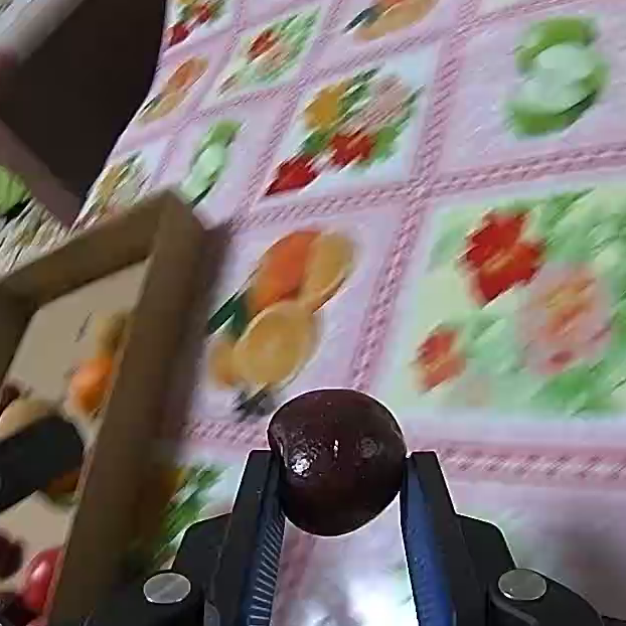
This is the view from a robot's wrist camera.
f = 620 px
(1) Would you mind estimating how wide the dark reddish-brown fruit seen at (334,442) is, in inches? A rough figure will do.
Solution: 1in
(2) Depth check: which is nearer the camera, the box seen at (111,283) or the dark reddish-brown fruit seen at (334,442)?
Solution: the dark reddish-brown fruit
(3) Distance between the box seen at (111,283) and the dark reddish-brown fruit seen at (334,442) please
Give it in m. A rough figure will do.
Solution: 0.31m
